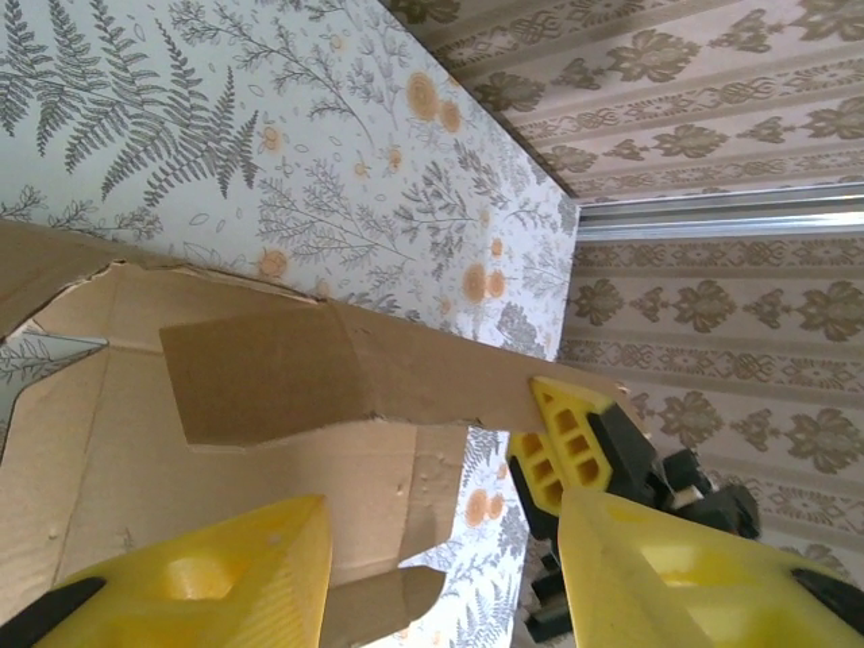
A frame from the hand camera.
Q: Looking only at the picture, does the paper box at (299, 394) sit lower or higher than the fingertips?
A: higher
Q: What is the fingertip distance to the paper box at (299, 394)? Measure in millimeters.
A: 68 mm
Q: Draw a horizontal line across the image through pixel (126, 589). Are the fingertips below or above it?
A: above
